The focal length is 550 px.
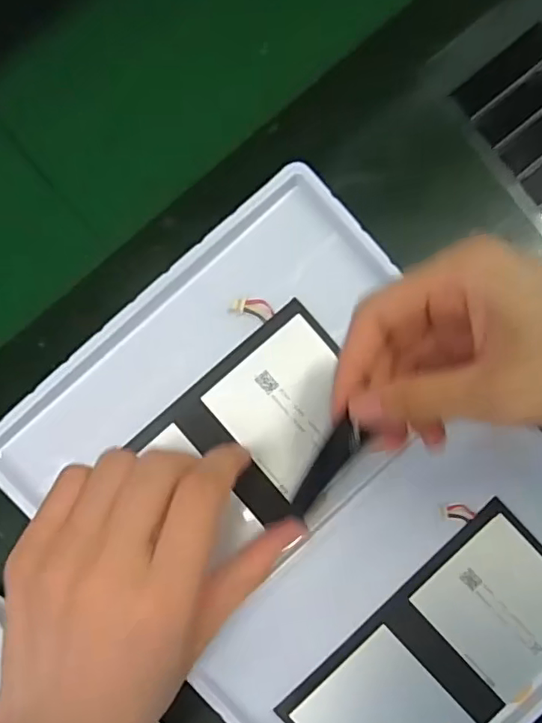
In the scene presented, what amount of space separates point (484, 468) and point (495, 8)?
0.892ft

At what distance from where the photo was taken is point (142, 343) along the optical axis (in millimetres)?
323

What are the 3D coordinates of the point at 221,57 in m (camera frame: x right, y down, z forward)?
(-0.027, -0.169, 0.385)

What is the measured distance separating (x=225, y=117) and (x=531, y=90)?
0.18 metres

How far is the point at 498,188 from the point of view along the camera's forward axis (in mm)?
354

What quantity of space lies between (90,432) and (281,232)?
5.98 inches

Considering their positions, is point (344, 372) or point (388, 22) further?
point (388, 22)

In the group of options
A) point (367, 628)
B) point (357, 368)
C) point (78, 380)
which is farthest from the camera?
point (78, 380)

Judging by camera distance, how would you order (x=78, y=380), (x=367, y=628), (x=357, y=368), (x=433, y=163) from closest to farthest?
(x=357, y=368), (x=367, y=628), (x=78, y=380), (x=433, y=163)

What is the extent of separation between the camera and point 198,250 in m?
0.32

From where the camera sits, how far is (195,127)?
37.8 centimetres

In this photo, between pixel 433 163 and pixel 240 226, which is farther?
pixel 433 163

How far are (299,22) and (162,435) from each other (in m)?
0.26

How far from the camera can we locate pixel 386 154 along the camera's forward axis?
1.211 feet

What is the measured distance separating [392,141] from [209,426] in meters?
0.20

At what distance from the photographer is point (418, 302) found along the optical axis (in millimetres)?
234

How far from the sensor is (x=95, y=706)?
0.18 m

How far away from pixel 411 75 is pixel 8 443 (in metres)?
0.31

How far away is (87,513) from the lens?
202 millimetres

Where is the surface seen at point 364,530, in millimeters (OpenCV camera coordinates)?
(57, 105, 321)

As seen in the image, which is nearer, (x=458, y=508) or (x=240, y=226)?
(x=458, y=508)

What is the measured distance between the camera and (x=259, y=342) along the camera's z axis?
32.1 centimetres

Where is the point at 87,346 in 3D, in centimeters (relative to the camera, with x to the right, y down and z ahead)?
(-9.7, -0.2, 31.5)
